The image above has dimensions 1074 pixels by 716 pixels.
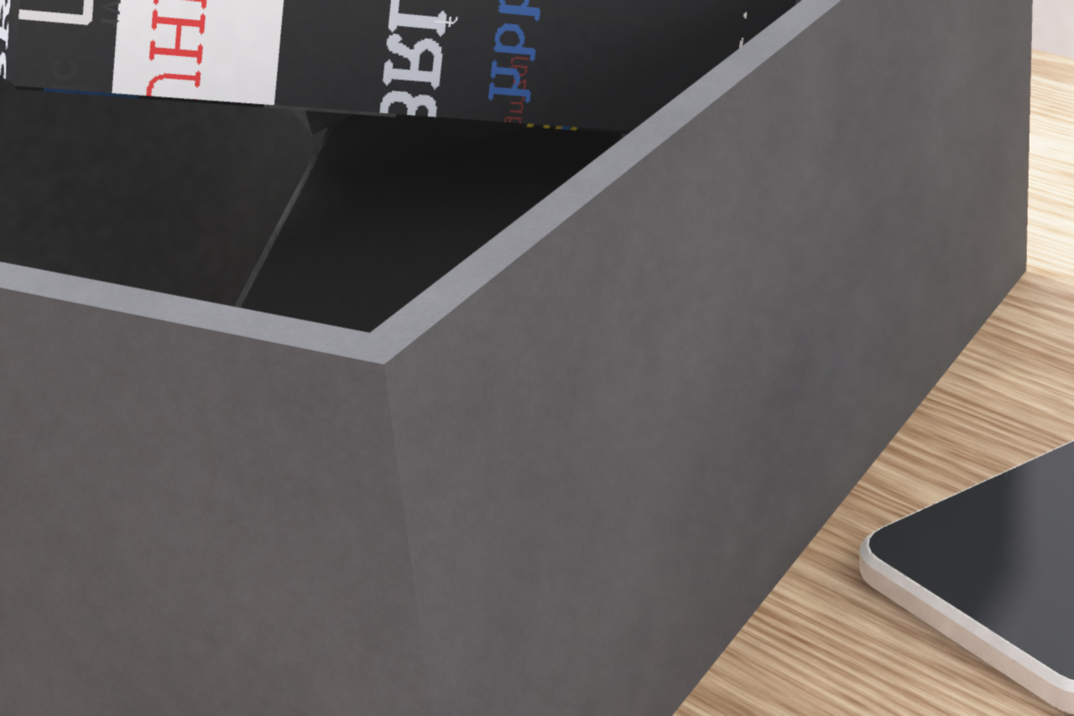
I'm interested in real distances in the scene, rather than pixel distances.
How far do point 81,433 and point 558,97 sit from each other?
0.16 meters

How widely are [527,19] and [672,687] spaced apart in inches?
5.95

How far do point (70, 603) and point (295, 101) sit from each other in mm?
128

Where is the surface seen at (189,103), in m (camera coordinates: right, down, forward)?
(-0.093, -0.068, 0.560)

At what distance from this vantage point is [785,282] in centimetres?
43.7

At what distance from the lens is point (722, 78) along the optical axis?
40.3 cm

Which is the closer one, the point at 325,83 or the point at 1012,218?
the point at 325,83

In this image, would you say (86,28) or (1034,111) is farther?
(1034,111)

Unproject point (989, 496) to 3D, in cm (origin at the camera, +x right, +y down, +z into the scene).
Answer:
(10.2, 3.1, 47.0)

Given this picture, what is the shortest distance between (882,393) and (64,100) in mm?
213

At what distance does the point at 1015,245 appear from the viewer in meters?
0.57

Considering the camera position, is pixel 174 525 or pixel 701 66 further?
pixel 701 66

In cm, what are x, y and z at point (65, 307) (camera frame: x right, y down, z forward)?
(-7.6, -0.8, 33.9)

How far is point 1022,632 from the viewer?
16.69 inches

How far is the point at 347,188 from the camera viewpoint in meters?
0.49

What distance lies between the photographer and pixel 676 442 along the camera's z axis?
40.3 cm

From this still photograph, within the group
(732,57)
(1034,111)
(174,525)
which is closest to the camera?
(174,525)

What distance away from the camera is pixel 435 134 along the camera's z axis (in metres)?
0.51

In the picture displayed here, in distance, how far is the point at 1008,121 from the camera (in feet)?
1.81

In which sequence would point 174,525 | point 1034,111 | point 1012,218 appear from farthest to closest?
point 1034,111, point 1012,218, point 174,525

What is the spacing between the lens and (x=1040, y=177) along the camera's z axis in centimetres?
64.5

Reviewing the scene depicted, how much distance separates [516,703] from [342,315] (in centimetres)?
12.7

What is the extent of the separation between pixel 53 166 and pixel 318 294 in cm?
9.4
